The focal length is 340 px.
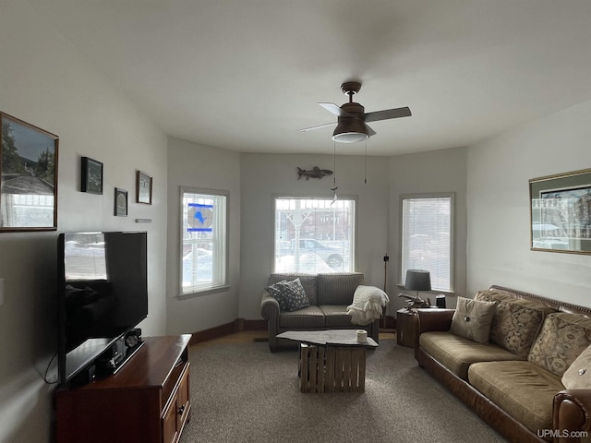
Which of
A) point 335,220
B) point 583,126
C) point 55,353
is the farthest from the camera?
point 335,220

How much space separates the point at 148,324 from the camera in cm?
350

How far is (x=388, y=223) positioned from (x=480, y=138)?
1749mm

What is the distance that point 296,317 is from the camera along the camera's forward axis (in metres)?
4.27

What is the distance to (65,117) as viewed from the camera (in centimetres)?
204

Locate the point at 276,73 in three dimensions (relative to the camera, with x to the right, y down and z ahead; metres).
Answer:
(-0.14, -1.08, 2.47)

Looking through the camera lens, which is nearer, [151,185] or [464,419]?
[464,419]

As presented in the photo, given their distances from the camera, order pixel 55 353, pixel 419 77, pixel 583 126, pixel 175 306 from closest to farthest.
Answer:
pixel 55 353 → pixel 419 77 → pixel 583 126 → pixel 175 306

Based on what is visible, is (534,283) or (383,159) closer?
(534,283)

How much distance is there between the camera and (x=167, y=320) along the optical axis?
13.7ft

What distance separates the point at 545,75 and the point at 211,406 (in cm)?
371

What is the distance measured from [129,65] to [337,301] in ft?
12.5

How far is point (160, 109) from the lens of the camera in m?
3.27

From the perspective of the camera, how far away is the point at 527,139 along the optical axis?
12.0 ft

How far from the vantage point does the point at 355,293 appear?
4770 millimetres

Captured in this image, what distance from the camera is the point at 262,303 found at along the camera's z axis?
169 inches

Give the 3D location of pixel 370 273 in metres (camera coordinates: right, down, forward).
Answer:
(1.18, 0.82, 5.34)

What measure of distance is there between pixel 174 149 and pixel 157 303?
73.9 inches

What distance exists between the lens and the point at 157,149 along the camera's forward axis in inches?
151

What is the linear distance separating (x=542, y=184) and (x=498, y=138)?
905 mm

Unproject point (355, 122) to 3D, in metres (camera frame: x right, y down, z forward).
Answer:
(0.47, -0.76, 2.62)

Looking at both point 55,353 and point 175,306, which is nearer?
point 55,353

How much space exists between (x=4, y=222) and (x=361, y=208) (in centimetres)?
449
